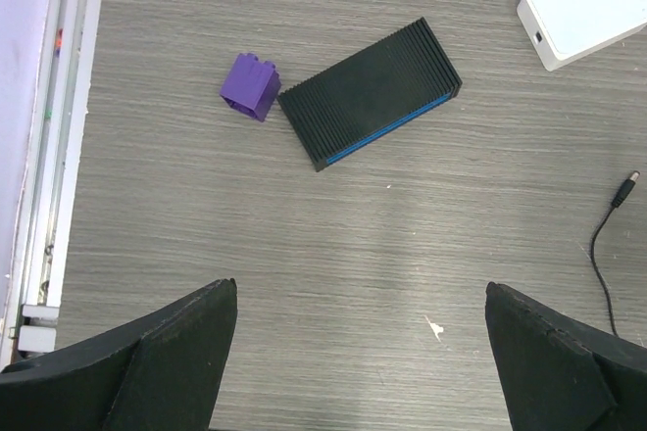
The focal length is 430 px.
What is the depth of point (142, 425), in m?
0.086
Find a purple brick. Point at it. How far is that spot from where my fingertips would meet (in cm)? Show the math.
Where the fingertips would meet: at (360, 288), depth ≈ 14.9 cm
Purple brick: at (250, 87), depth ≈ 33.5 cm
Forward = object depth − fingertip depth = 33.5 − 14.9 = 18.6 cm
Right of the fingertips ≈ -9.0 cm
Down from the fingertips ≈ -13.7 cm
Straight-line distance = √(forward² + right² + down²) = √(18.6² + (-9.0)² + (-13.7)²) = 24.8 cm
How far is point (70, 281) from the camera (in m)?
0.357
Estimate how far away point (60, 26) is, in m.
0.394
